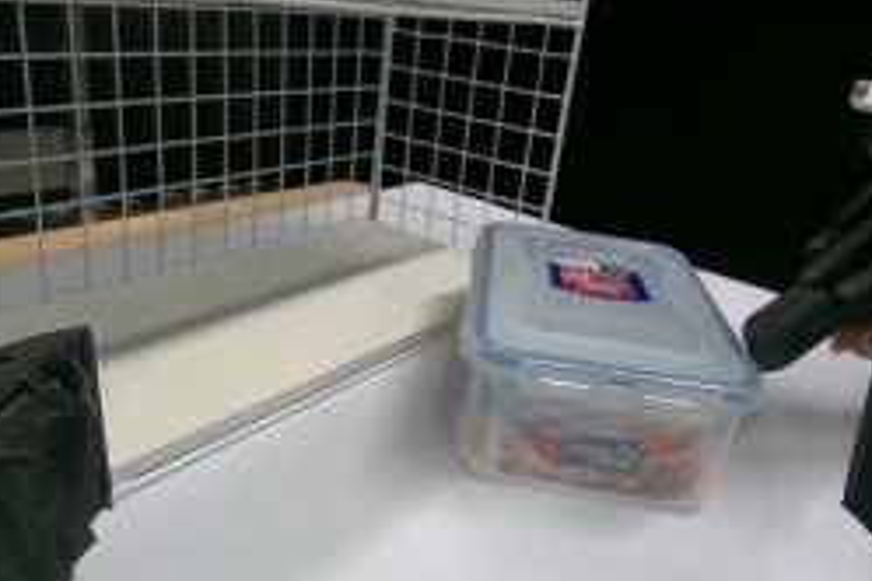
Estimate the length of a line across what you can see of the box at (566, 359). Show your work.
True size ~ 12.1 cm
Opposite edges: (461, 340), (754, 395)
Size in pixels = sqrt((754 - 461)**2 + (395 - 340)**2) = 298 px
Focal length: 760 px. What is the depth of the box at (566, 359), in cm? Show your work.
Distance from the camera = focal length * true size / size in pixels = 760 * 12.1 / 298 = 30.9 cm
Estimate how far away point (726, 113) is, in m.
1.072
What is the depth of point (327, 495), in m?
0.323
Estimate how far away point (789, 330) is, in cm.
33.3
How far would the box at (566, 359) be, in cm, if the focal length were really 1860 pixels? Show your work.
Distance from the camera = focal length * true size / size in pixels = 1860 * 12.1 / 298 = 75.5 cm
